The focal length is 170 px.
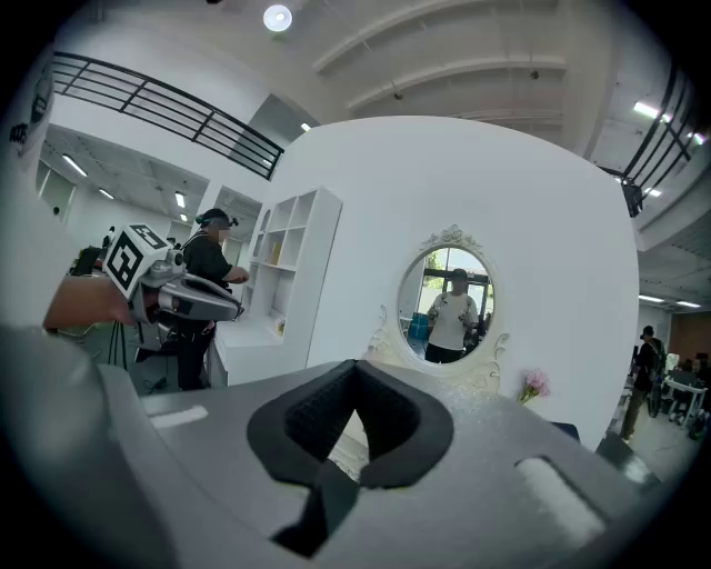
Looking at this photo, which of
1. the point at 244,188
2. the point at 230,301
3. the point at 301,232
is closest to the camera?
the point at 230,301

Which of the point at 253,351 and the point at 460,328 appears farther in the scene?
the point at 253,351

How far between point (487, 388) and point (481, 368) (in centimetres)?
9.2

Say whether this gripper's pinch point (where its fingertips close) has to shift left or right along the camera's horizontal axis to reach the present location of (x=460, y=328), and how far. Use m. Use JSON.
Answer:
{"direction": "right", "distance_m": 0.489}

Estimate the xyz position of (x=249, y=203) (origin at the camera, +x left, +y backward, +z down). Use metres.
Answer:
(2.009, -2.732, -1.438)

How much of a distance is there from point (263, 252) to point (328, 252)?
2.395 ft

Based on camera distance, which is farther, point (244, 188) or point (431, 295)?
point (244, 188)

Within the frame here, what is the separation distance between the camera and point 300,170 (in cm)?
195.4

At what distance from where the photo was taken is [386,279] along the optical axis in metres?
0.935

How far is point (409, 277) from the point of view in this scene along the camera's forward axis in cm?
86.0

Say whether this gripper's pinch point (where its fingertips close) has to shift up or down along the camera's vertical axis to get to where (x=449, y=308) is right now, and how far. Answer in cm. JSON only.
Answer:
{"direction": "down", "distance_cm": 8.4}

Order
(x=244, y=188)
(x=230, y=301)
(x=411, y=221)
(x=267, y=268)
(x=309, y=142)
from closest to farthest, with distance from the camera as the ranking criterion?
1. (x=230, y=301)
2. (x=411, y=221)
3. (x=267, y=268)
4. (x=309, y=142)
5. (x=244, y=188)

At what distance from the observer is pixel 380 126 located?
120.0 cm

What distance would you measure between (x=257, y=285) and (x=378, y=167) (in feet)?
4.870

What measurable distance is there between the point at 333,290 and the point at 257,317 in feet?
2.878

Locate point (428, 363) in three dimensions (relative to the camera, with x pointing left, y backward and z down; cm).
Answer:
(-34.5, -70.7, 39.9)

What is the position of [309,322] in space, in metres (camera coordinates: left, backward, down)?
(0.346, -1.226, 0.329)

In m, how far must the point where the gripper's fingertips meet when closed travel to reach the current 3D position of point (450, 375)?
0.767

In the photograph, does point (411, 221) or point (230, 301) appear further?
point (411, 221)

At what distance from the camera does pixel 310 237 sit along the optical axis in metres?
1.131

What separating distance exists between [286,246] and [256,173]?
2.502m

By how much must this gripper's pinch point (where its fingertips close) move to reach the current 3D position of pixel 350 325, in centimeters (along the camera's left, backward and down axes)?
(2.2, -92.9, 23.4)

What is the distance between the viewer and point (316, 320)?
49.16 inches

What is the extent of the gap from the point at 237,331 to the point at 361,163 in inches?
63.40

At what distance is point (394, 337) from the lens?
81.7 cm

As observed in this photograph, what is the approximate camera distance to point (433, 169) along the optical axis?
0.839 m

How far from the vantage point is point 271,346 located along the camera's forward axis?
98.9cm
